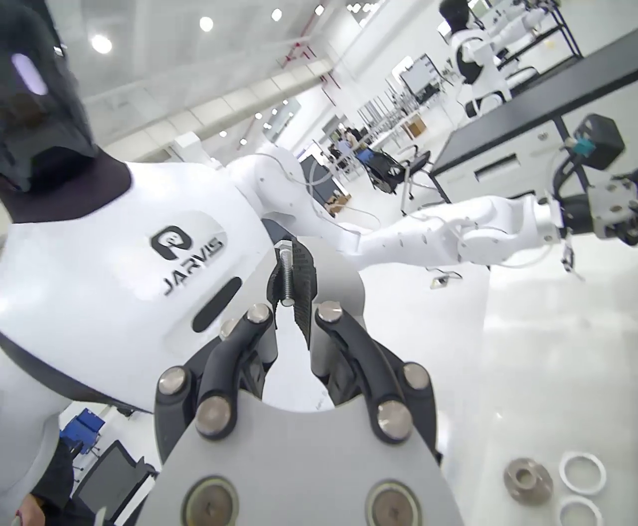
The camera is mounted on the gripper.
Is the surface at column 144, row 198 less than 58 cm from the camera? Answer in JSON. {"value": true}
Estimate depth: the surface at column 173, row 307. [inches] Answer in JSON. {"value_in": 8.6}
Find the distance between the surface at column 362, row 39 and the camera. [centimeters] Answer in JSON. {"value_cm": 570.9}
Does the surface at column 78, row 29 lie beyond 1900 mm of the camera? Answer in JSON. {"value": true}
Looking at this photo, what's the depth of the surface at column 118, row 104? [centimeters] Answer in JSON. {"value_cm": 389.5}
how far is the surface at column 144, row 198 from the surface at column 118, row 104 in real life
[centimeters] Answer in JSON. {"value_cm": 539.2}
